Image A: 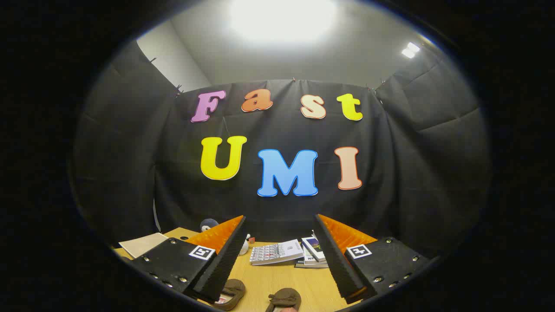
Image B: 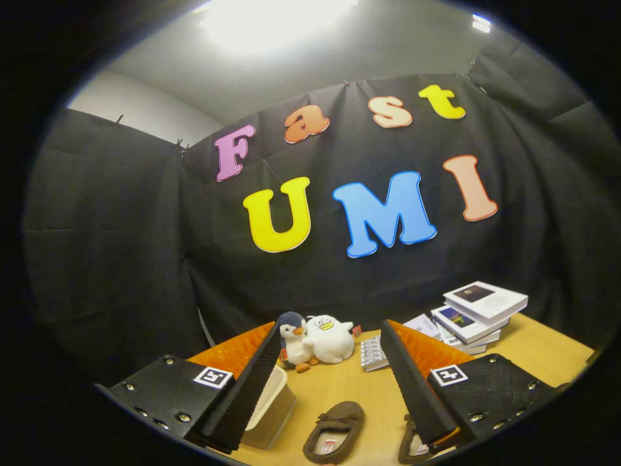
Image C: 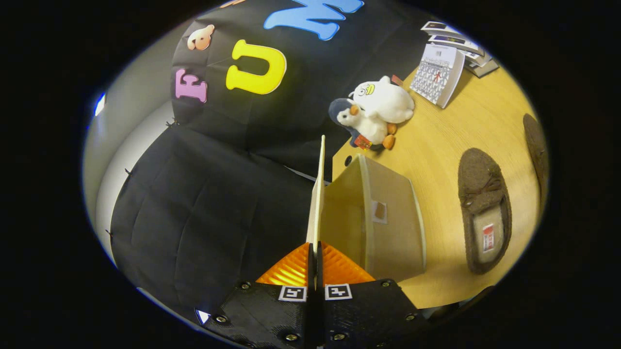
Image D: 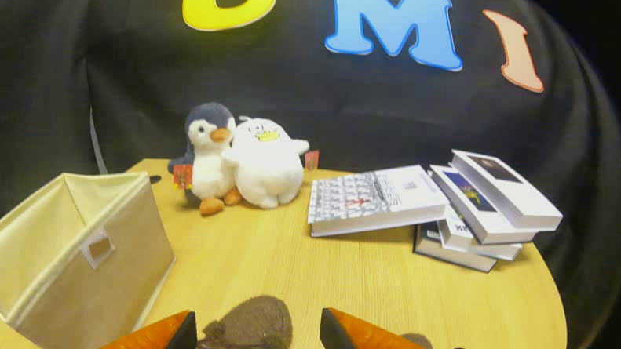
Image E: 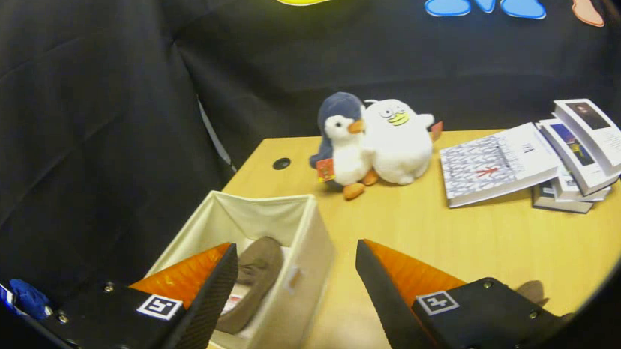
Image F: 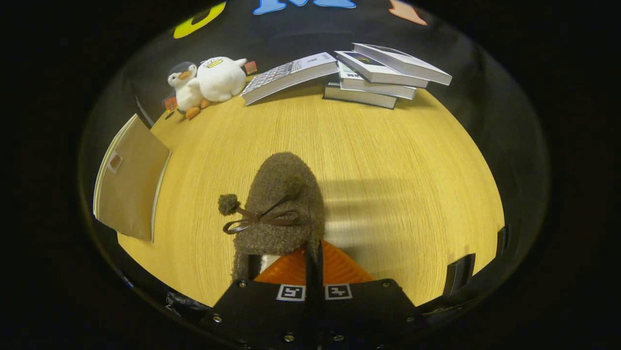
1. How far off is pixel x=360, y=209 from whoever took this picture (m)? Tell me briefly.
Roughly 0.204 meters from the viewpoint.
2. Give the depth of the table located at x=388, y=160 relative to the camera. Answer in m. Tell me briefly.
Roughly 0.234 meters.
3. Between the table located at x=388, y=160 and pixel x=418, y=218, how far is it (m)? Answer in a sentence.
They're about 0.114 meters apart.
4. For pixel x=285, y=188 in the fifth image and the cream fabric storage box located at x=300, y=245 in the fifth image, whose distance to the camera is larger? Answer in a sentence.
I think pixel x=285, y=188 in the fifth image.
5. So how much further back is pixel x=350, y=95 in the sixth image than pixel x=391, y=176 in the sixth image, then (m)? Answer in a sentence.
It's 0.082 meters farther away.
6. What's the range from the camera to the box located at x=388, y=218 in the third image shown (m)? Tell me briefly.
Estimated at 0.227 meters.
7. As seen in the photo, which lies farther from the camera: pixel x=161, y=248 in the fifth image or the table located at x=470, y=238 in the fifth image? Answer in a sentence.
Pixel x=161, y=248 in the fifth image is further away.
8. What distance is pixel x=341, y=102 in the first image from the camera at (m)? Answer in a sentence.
I'd say 0.912 meters.
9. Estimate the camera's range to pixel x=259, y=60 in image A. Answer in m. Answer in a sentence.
It's about 1.696 meters away.
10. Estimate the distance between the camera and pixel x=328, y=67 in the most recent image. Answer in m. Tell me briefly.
0.269 meters from the camera.
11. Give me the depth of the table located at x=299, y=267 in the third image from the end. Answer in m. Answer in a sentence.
It's roughly 0.374 meters from the lens.
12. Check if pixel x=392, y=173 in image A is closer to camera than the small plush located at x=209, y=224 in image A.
no
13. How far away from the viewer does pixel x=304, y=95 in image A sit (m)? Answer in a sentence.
It's 0.940 meters away.
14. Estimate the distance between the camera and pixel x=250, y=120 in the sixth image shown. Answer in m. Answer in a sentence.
The depth is 0.321 meters.
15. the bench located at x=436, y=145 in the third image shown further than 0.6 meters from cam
no
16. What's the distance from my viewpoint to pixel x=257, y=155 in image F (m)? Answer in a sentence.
It's 0.268 meters away.
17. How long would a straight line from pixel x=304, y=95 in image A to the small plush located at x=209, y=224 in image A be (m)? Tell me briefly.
Somewhere around 1.110 meters.
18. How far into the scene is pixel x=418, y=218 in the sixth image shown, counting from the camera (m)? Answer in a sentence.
I'd say 0.184 meters.
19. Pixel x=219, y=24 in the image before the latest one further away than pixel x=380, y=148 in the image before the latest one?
yes
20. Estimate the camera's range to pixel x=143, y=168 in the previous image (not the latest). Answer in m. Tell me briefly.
0.757 meters from the camera.
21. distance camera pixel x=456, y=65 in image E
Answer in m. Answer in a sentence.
The camera is 0.477 meters from pixel x=456, y=65 in image E.
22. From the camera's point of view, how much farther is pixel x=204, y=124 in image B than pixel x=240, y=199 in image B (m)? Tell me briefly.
Roughly 0.925 meters farther from the camera.
